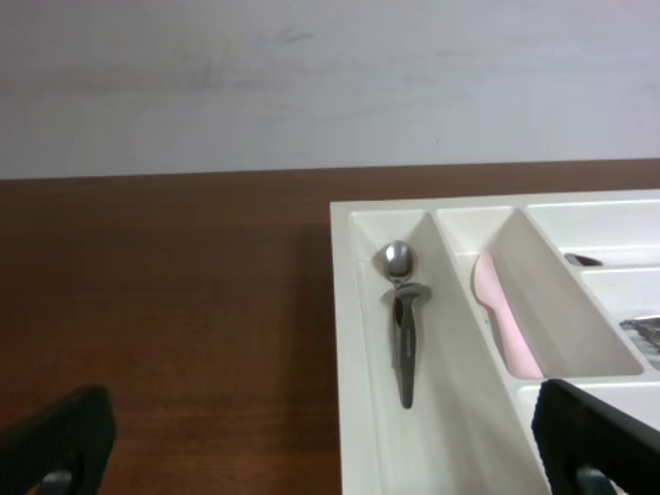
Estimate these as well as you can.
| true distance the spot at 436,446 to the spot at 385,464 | 0.03 meters |
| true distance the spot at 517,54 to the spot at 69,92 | 0.57 meters |
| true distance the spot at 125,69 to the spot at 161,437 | 0.47 meters |
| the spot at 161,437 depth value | 0.28 meters |
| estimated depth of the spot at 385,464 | 0.26 meters |
